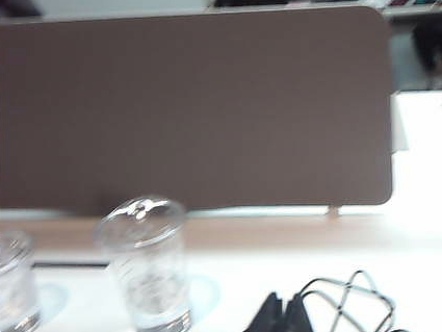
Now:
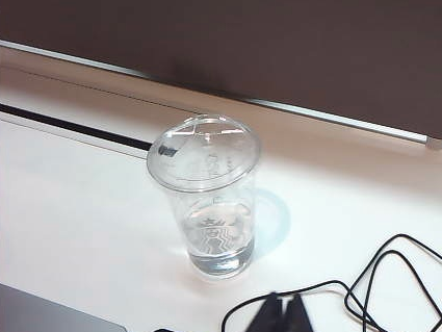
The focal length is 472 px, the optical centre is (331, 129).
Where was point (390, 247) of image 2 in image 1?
[308, 289]
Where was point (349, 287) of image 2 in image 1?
hidden
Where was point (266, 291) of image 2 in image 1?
out of view
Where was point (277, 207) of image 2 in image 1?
[208, 284]
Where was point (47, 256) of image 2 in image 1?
out of view
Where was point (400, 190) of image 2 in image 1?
[311, 250]
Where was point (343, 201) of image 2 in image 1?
[265, 267]
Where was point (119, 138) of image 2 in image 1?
[53, 266]
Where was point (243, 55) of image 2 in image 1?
[163, 172]
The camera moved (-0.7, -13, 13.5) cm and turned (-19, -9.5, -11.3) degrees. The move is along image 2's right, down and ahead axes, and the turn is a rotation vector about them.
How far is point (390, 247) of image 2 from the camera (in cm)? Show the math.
Same point in image 1: (308, 289)
Lens distortion: small
With the camera's turn undone = (308, 289) rotated by (19, 9.5, 11.3) degrees = (371, 128)
Parallax in y = 128 - 247 = -119 px
Pixels from centre = 128 - 129 = -1 px
Depth = (focal length · move down - pixels from centre · move ahead) / parallax = (472 · (-13) - (-1) · 13.5) / (-119) = (-6136 - (-13.5)) / (-119) = -6122.5 / (-119) = 51.4 cm
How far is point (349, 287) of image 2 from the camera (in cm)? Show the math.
Same point in image 1: hidden, so can't triangulate
Depth ≈ 47.4 cm
